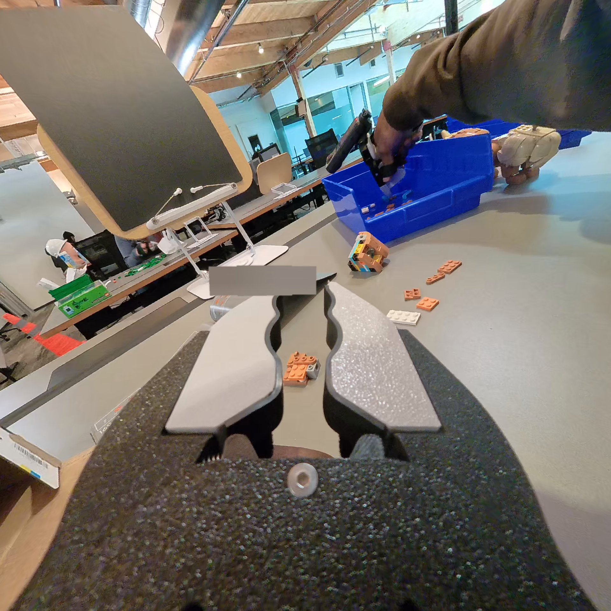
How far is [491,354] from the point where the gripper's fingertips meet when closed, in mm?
161

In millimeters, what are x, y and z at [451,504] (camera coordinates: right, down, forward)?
(26, 36, 46)

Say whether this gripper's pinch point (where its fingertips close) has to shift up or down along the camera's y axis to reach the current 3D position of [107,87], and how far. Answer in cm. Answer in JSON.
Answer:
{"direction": "up", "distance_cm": 40.9}

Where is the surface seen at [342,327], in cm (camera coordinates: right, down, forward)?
(1.4, 0.8, 9.5)

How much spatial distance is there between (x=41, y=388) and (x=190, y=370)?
56.3 centimetres

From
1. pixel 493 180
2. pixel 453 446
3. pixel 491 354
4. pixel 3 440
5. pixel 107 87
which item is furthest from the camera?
pixel 107 87

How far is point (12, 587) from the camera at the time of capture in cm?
17.6

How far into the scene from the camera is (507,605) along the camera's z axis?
3.6 centimetres

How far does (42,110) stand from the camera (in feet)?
1.448

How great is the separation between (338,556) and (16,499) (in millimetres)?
370

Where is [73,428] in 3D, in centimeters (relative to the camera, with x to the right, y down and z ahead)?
(-28.1, 14.8, 31.0)

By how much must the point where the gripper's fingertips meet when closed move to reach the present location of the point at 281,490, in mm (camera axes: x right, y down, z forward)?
(-4, 44, -96)

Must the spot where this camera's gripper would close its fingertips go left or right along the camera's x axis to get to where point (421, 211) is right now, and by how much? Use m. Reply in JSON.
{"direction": "right", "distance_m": 0.183}

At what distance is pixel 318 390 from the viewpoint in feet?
0.746

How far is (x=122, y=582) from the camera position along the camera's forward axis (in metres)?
0.038

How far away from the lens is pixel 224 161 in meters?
0.591

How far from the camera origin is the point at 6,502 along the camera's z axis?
24.2 cm

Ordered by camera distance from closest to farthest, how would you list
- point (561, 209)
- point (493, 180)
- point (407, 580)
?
1. point (407, 580)
2. point (561, 209)
3. point (493, 180)

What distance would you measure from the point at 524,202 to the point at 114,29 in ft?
2.751

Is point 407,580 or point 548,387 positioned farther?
point 548,387

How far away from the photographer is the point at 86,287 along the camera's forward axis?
1.553 meters

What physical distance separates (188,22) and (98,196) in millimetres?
4174

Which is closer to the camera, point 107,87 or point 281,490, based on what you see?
point 281,490

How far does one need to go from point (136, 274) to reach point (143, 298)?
0.189 m

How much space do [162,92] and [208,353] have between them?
0.698m

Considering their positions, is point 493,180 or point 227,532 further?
point 493,180

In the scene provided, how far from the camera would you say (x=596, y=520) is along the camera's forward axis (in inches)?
4.50
